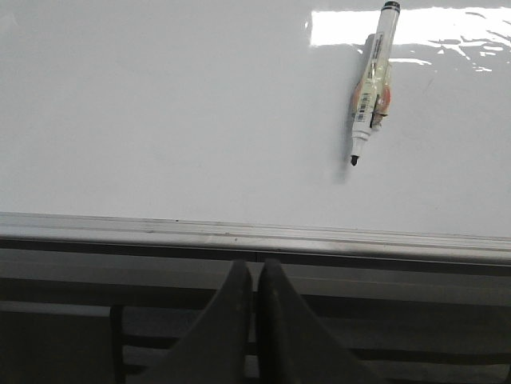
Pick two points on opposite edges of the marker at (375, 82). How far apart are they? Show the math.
Physical size ≈ 2.4 cm
Edges: (359, 81), (389, 84)
Apparent size = sqrt((389 - 359)^2 + (84 - 81)^2) = 30 px
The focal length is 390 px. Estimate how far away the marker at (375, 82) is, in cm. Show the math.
Distance = focal length * physical size / apparent size = 390 * 2.4 / 30 = 31.2 cm
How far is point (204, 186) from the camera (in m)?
0.316
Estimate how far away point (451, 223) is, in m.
0.312
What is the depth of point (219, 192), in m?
0.316
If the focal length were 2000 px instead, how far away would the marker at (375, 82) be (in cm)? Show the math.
Distance = focal length * physical size / apparent size = 2000 * 2.4 / 30 = 160.0 cm
